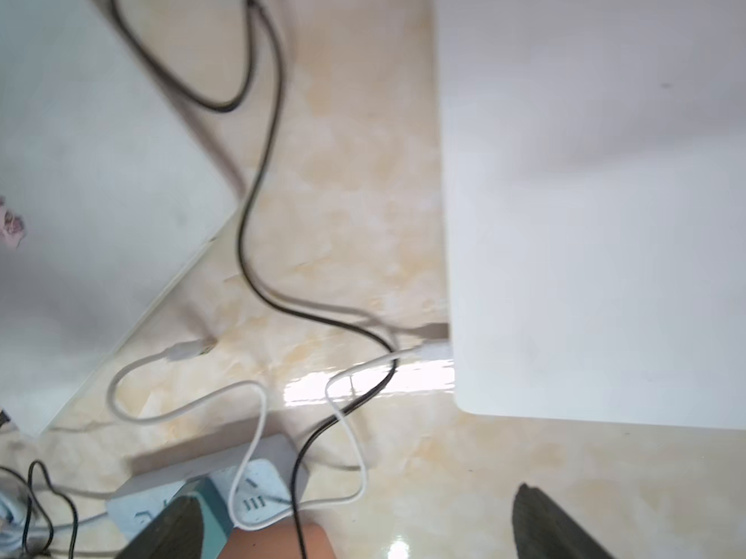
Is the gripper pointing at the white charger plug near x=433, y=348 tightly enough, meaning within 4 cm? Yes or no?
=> No.
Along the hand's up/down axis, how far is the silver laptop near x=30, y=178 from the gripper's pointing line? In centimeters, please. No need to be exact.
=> 5 up
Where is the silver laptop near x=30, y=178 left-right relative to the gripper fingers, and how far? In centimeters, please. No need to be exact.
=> 21 to the left
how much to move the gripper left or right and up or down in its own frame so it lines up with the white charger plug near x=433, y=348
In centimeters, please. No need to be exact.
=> 4 to the right, then 3 down
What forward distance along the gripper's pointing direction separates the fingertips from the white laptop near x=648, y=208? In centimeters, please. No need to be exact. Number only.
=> 10
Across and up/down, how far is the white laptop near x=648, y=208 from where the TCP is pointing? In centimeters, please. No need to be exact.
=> 12 to the right, then 5 up
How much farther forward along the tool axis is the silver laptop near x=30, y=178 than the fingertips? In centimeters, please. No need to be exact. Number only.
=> 19
